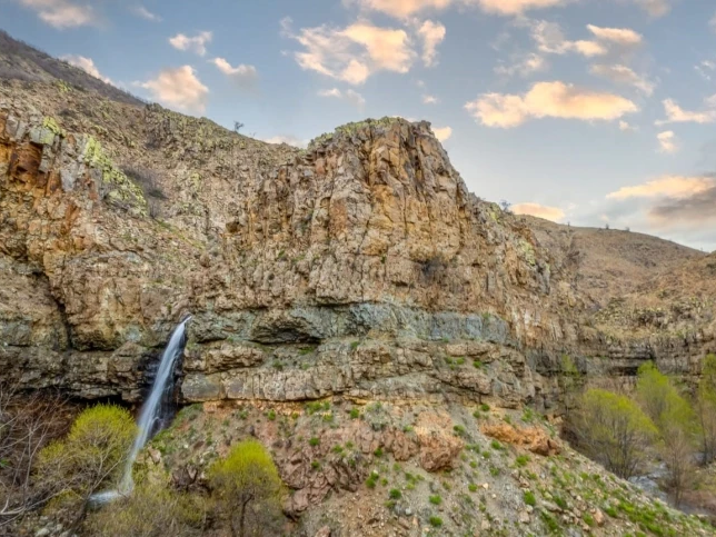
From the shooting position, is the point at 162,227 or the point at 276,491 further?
the point at 162,227

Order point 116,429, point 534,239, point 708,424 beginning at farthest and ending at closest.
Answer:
point 534,239, point 708,424, point 116,429

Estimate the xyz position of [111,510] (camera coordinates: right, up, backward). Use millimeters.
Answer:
(-14280, -14037, -24672)

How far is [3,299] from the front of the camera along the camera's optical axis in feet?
122

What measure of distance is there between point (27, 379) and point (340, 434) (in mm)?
28508

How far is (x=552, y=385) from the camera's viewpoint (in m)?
51.5

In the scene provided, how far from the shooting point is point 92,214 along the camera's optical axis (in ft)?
144

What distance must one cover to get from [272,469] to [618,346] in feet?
196

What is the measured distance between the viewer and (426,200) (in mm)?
38461

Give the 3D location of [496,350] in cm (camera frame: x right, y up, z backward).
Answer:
(1118, -665, -3562)

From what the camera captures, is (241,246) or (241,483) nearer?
(241,483)

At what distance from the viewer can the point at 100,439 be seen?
29.7m

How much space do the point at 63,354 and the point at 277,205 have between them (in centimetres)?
2390

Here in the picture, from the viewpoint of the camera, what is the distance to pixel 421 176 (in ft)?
130

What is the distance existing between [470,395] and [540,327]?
23076 mm

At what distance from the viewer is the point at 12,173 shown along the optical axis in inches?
1651

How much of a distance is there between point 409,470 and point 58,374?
32.2 metres

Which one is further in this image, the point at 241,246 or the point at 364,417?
the point at 241,246

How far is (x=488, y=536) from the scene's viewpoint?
23.6m

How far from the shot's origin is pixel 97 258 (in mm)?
41564

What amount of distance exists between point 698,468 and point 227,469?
50093 mm

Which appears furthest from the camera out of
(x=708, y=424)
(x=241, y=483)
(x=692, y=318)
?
(x=692, y=318)

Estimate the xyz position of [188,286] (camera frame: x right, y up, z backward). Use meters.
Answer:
(-17.21, -1.79, -43.43)
